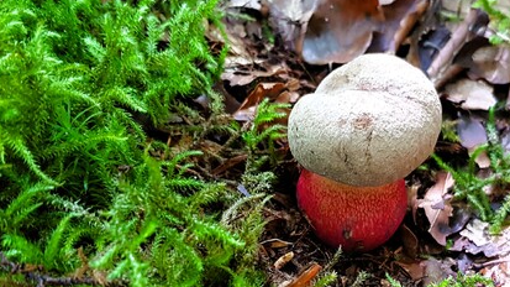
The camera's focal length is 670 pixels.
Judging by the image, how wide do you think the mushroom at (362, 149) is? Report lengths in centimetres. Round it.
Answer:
6
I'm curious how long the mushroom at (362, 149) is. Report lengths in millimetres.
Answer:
88
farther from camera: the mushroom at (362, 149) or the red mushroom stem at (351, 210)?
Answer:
red mushroom stem
